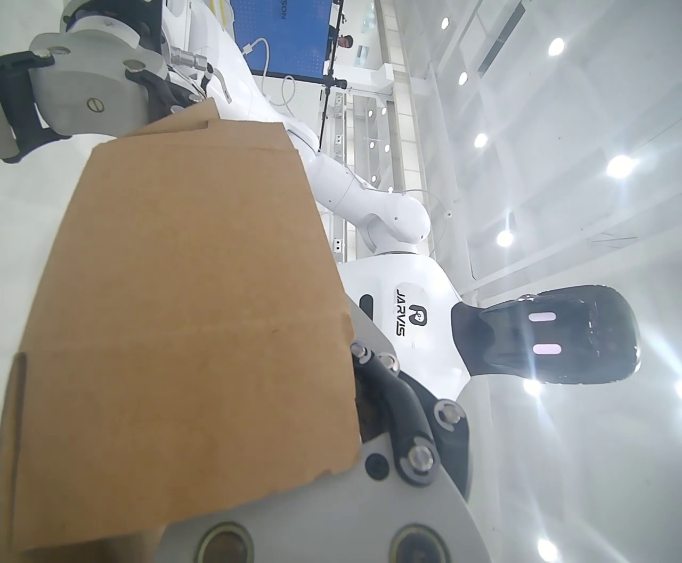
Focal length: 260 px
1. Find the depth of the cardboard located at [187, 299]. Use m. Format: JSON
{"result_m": 0.05}
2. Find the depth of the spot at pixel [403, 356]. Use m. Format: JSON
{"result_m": 0.37}
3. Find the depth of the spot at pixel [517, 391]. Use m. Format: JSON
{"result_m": 3.77}
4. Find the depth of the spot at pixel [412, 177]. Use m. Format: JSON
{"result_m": 5.61}
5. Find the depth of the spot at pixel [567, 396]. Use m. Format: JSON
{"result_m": 3.18}
